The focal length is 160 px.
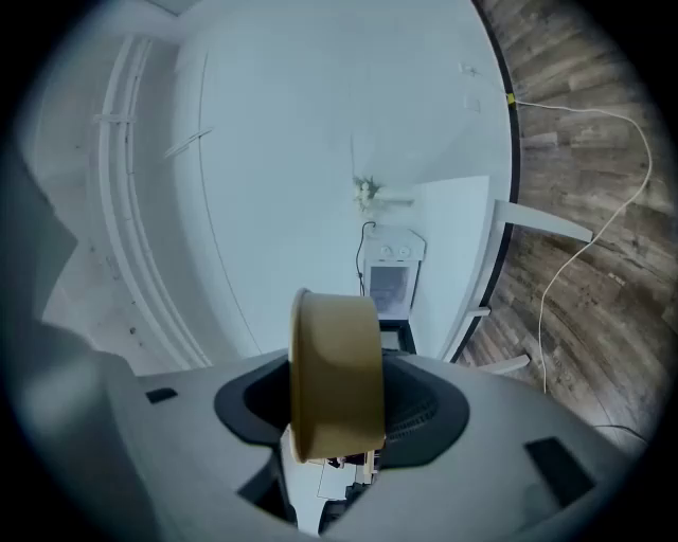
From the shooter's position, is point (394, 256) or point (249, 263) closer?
point (394, 256)

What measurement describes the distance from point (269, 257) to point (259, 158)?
72.8 centimetres

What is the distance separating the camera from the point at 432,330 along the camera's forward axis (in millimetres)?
583

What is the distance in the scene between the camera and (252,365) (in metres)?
0.06

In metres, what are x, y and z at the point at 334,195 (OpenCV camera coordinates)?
(-0.035, -0.452, 0.920)

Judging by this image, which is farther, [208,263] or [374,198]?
[208,263]

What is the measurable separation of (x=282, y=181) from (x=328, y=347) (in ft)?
3.63

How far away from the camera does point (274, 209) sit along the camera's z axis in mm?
1018

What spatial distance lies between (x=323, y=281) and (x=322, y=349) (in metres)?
1.14

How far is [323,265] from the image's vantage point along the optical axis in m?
1.15

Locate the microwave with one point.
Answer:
(389, 285)

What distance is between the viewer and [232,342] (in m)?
2.00

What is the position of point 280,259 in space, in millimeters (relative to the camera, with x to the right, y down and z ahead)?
(-464, -75, 1195)

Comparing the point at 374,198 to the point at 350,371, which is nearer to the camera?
the point at 350,371

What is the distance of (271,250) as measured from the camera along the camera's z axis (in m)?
1.17

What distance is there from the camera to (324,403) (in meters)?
0.07

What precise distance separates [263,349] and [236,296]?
88.0 cm

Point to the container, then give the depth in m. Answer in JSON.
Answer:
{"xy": [337, 369], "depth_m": 0.078}

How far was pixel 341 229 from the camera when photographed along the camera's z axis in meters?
1.01
